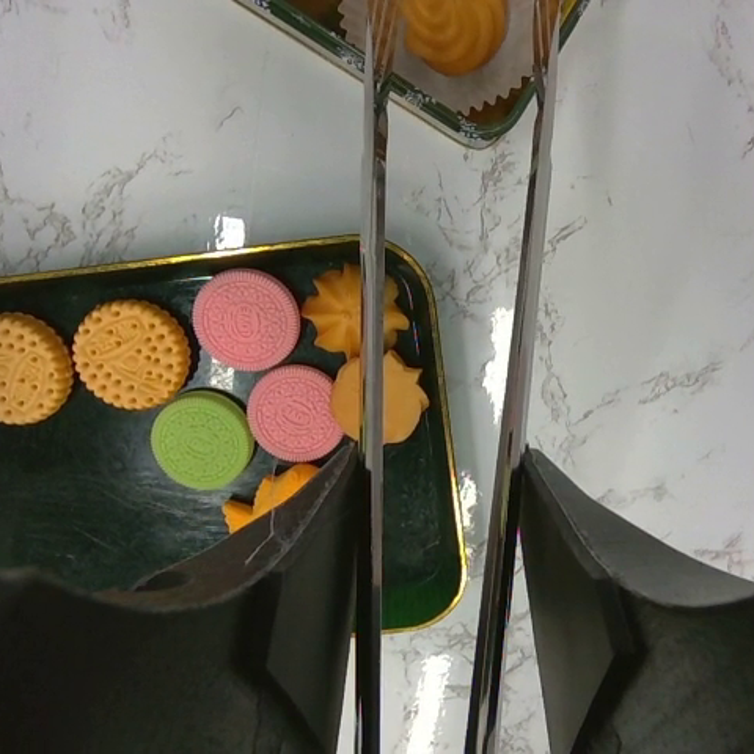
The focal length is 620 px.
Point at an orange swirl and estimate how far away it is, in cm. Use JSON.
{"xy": [456, 35], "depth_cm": 22.8}
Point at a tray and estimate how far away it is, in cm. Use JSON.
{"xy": [65, 495], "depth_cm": 28.7}
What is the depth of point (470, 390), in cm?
28.2
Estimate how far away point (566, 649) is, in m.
0.088
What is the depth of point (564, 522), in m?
0.098
